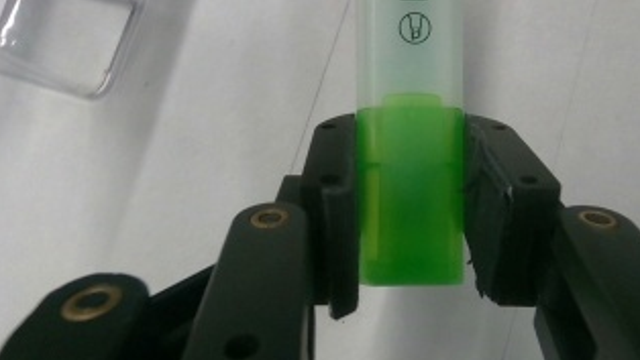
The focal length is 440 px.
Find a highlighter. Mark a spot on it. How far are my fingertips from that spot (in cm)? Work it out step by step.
Where the fingertips would meet: at (398, 176), depth ≈ 10.8 cm
Highlighter: at (410, 82), depth ≈ 8.8 cm
Ahead = object depth - fingertip depth = 8.8 - 10.8 = -2.0 cm
Right of the fingertips ≈ 0.2 cm
Down from the fingertips ≈ -1.8 cm
Straight-line distance = √(ahead² + right² + down²) = √((-2.0)² + 0.2² + (-1.8)²) = 2.7 cm
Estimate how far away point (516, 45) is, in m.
0.166
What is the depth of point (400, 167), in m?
0.088
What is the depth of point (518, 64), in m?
0.165
